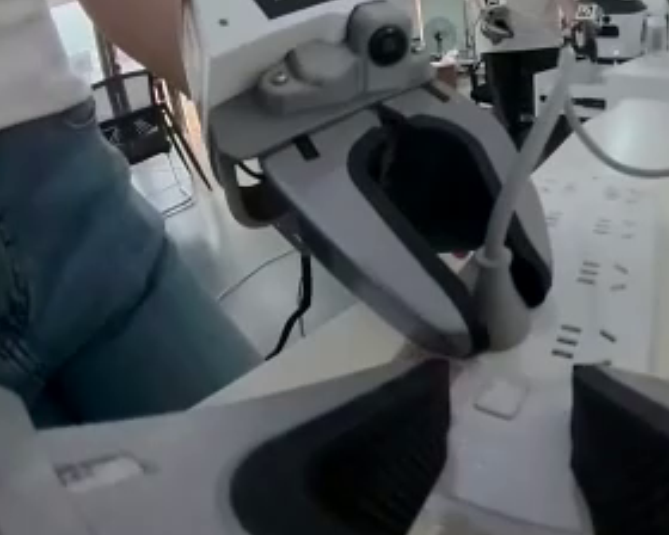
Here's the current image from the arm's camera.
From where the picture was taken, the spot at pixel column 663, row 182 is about 20.4 centimetres away.
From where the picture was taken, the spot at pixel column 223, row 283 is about 201.1 centimetres away.
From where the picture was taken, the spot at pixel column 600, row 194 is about 17.7 centimetres away.
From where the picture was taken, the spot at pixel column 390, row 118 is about 14.8 centimetres away.
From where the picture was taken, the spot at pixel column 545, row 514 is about 8.5 centimetres away.
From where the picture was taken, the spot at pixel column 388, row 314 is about 12.8 centimetres away.
